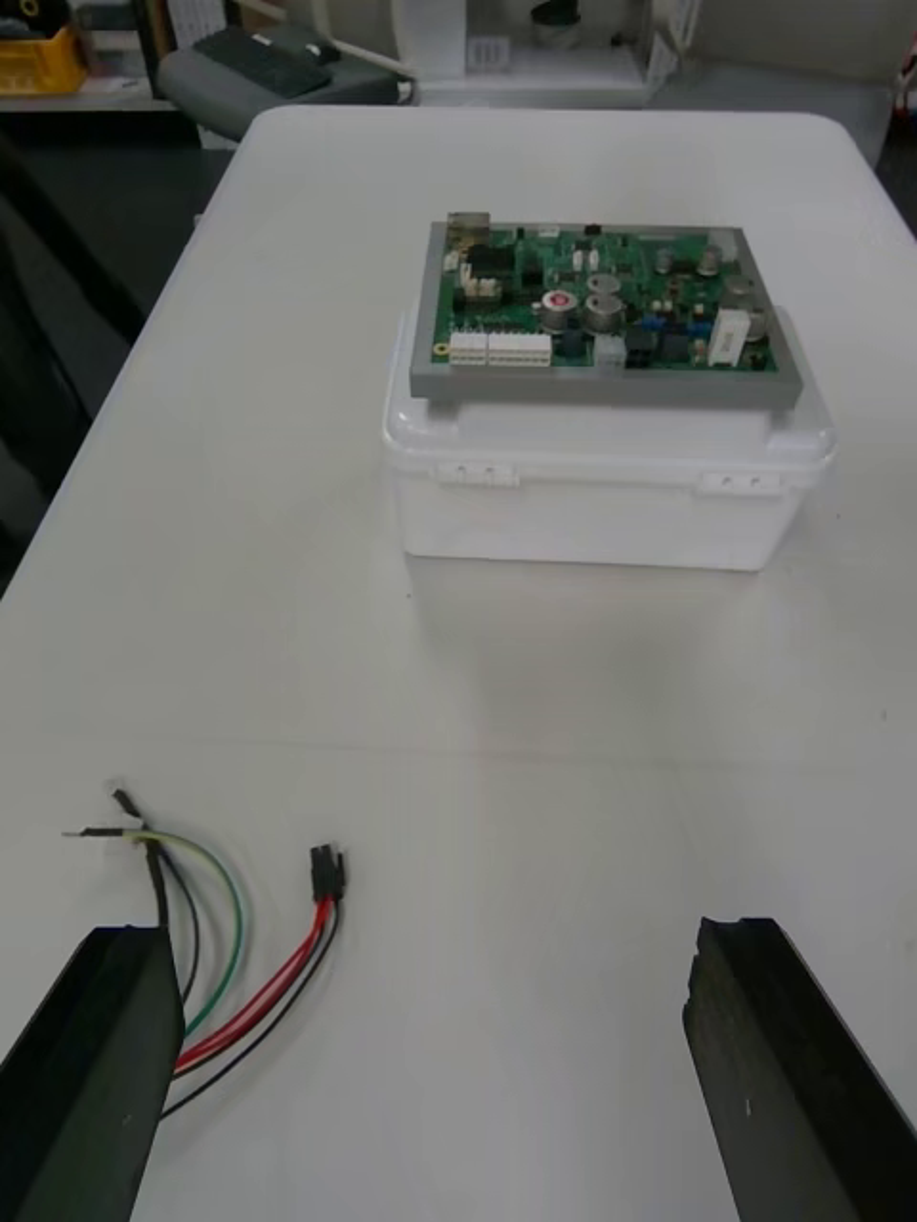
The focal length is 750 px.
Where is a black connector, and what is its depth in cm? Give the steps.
Location: (329, 875)
Opposite edges: (328, 844), (328, 898)
Span in pixels = 898 - 844 = 54 px
Actual span ≈ 2.5 cm
Distance from the camera = focal length · actual span / span in pixels = 750 · 2.5 / 54 = 34.7 cm
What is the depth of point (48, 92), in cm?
245.2
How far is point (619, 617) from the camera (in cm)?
46.0
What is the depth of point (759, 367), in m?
0.369
